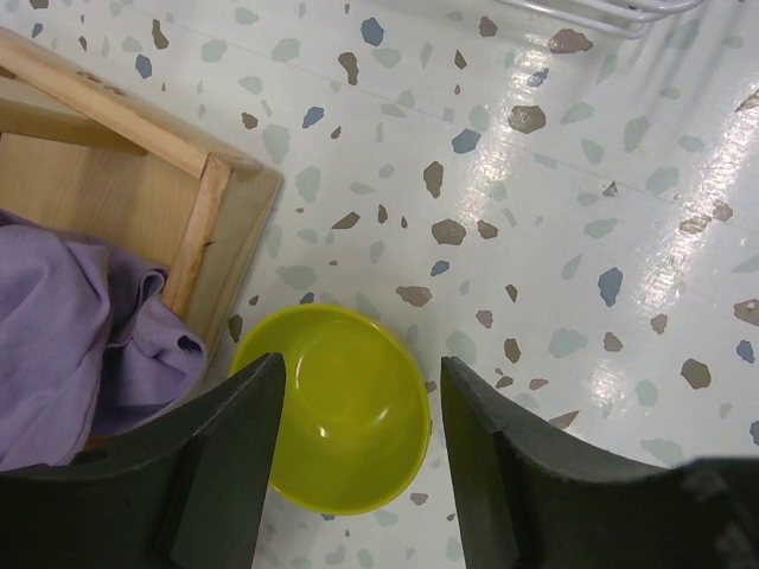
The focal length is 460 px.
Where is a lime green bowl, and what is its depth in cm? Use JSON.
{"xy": [354, 427], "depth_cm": 27.9}
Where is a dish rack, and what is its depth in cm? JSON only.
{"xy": [625, 20], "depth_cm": 22.1}
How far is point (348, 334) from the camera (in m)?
0.27
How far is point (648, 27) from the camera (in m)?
0.22
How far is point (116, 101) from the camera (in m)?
0.25
